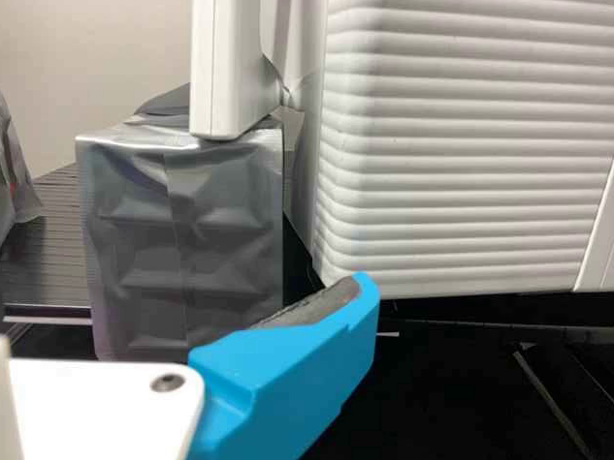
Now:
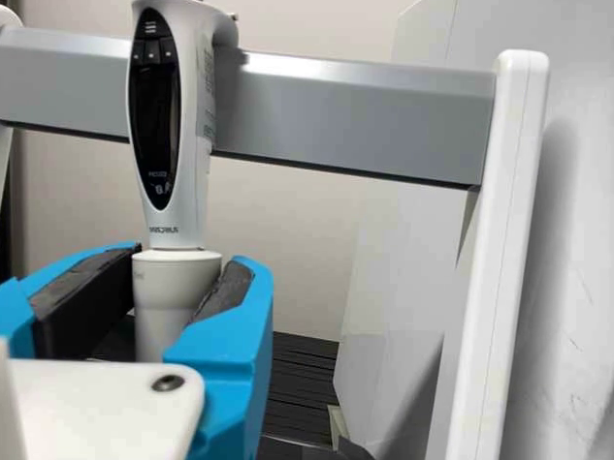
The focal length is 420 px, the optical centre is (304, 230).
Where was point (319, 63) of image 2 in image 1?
out of view
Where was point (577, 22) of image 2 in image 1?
out of view
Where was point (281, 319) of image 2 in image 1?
hidden
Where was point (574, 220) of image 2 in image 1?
out of view
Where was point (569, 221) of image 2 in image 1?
out of view
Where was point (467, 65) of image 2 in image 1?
out of view
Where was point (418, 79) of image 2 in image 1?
out of view
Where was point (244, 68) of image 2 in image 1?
out of view
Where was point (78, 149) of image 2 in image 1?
out of view
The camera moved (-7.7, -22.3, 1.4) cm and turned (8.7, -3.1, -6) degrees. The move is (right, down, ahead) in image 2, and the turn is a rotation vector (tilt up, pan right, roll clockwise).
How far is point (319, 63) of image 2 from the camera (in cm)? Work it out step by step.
In image 1: out of view, so can't triangulate
Estimated depth ~ 19.7 cm
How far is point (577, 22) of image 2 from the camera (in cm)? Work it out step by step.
In image 1: out of view, so can't triangulate
Estimated depth ~ 19.7 cm
